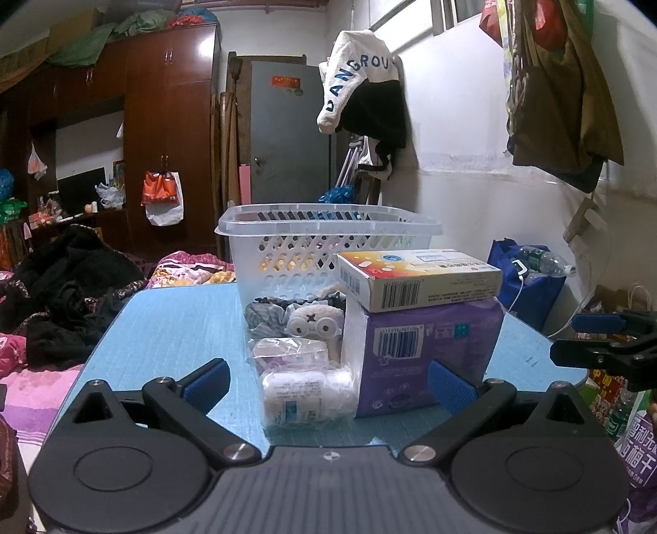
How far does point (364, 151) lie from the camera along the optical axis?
5.172 feet

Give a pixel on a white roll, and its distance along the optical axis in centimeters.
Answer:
(308, 394), 21.0 centimeters

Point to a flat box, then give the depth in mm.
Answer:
(419, 277), 196 mm

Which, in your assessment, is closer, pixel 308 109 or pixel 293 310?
pixel 293 310

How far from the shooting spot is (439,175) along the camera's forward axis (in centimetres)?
120.5

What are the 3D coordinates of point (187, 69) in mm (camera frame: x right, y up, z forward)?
(-1140, 1802, 1789)

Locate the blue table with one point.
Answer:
(173,329)

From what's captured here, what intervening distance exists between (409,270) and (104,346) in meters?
0.356

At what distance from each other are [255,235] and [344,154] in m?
2.555

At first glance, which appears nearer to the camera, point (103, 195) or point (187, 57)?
point (187, 57)

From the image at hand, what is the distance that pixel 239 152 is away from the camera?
8.407 feet

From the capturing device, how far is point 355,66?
114.0 centimetres

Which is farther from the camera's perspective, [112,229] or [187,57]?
[112,229]

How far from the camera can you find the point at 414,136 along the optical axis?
132.9cm

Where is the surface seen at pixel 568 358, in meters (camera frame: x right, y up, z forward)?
(0.159, -0.044, 0.152)

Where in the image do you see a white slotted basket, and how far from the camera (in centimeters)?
[325, 242], 35.0 centimeters

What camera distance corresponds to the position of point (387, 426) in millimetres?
229

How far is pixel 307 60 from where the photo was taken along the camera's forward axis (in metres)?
2.425

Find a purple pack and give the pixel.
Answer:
[427, 353]

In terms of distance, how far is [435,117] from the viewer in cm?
114.0

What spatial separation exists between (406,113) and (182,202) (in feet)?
5.855

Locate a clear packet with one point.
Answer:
(288, 351)

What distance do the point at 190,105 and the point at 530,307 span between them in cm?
256.8
